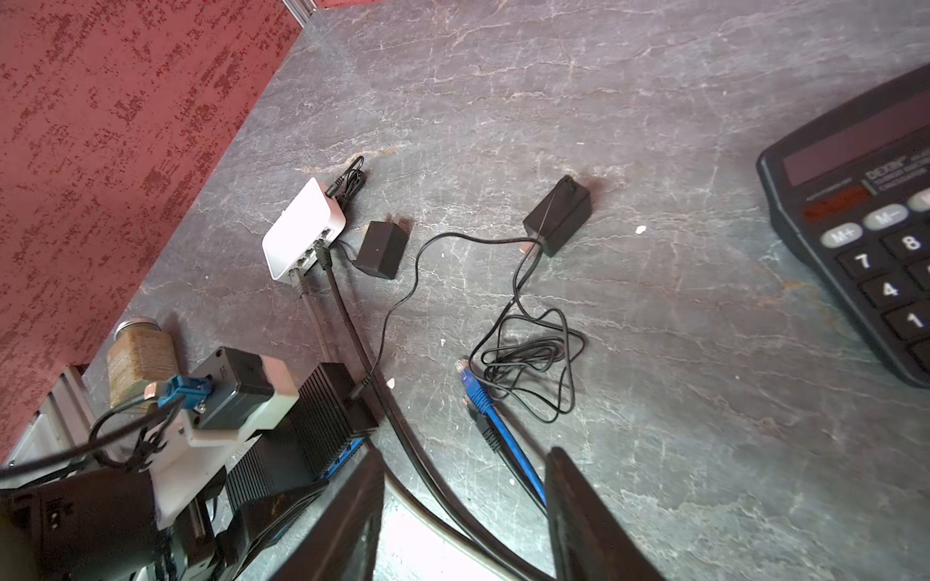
[request] Suppose a camera move to centre the white switch is too large. Which side of centre will the white switch end up on, right or left?
[reply] right
[request] A rope from the camera is just long enough to reach the black plug at pixel x=483, y=427. Would it reach the white switch too?
[reply] no
[request] Would a left-to-right scan of this photo reach the white switch before the blue plug at pixel x=468, y=376?
[reply] yes
[request] If you crop this photo from the bottom edge upward, is the black pronged adapter the last of the two to be cut away, compared with the black plug at pixel x=483, y=427?
[reply] yes
[request] If the gripper shifted slightly left, as seen from its camera, would its distance to the black pronged adapter become larger or smaller?
[reply] smaller
